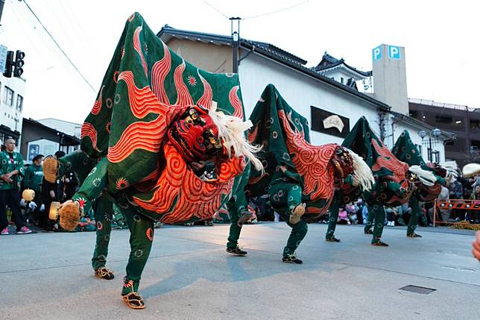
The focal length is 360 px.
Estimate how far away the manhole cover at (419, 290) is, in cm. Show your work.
Endpoints: (399, 289), (436, 290)
Actual span ≈ 34.8 cm
Apparent span = sqrt((436 - 399)^2 + (290 - 289)^2) = 37 px
Distance = focal length * actual span / apparent span = 360 * 34.8 / 37 = 338.6 cm
